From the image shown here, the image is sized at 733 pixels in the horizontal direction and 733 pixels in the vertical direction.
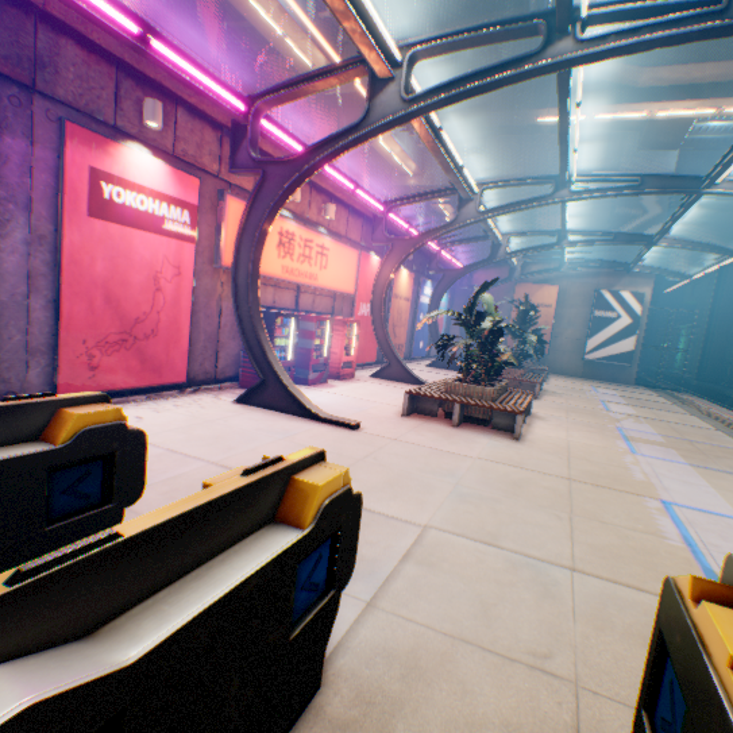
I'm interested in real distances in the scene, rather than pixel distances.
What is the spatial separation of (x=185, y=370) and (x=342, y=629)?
25.5ft

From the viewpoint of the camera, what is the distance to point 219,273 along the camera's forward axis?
10272 mm

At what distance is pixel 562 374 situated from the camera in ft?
90.7

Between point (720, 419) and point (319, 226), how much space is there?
53.8ft

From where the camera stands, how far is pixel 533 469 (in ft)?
23.4

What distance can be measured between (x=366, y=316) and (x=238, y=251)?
8.63 meters

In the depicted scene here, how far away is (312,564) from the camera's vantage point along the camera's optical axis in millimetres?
2272

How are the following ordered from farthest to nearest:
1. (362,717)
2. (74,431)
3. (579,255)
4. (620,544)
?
(579,255) > (620,544) > (74,431) > (362,717)

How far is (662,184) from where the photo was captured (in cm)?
1186

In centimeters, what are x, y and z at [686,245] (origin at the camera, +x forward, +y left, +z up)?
(1739, -1333, 505)

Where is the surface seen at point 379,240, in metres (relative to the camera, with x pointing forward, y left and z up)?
(15.55, -0.52, 4.49)

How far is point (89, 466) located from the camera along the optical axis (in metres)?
3.11

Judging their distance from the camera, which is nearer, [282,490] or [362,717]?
[282,490]

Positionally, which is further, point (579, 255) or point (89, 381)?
point (579, 255)

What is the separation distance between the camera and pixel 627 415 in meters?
14.0

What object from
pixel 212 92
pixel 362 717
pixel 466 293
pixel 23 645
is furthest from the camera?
pixel 466 293

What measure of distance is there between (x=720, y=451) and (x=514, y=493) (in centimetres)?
774

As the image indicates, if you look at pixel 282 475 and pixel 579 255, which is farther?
pixel 579 255

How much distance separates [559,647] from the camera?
304 centimetres

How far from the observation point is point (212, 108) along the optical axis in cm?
914

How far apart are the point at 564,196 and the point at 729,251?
9.45m

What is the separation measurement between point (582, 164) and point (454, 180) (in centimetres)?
1927

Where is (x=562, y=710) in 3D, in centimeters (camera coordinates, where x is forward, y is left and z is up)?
(252, -118, -208)
